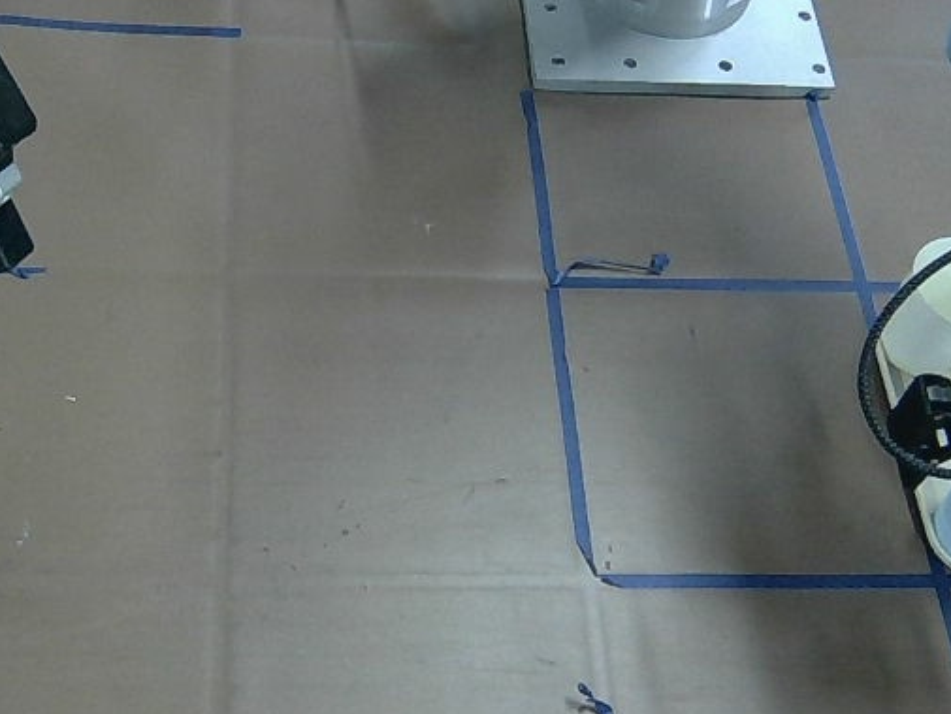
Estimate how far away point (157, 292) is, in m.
0.96
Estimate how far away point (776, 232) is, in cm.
101.8
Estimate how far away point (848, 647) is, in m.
0.85
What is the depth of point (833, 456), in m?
0.92
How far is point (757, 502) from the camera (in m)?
0.90
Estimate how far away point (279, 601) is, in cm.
84.8
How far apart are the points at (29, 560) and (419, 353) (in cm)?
30.8
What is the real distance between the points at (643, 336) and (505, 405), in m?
0.12
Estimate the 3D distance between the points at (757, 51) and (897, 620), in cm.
49.0
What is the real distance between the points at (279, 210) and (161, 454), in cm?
22.3
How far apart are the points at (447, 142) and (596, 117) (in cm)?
12.7
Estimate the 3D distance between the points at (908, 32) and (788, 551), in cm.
52.3
